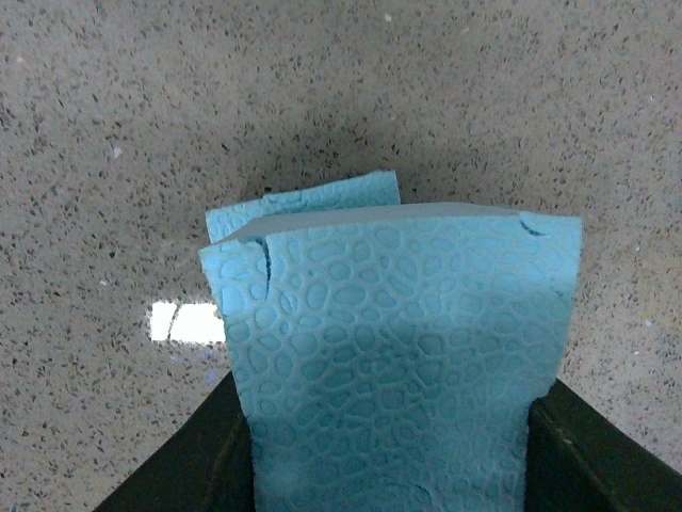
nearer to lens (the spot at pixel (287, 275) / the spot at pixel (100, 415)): The spot at pixel (287, 275)
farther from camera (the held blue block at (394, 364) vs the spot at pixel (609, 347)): The spot at pixel (609, 347)
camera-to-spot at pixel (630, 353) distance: 8.5 inches
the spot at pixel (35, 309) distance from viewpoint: 6.8 inches
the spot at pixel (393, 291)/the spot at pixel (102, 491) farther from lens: The spot at pixel (102, 491)
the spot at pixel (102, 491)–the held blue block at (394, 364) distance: 7.3 inches
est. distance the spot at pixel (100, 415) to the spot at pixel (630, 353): 10.1 inches
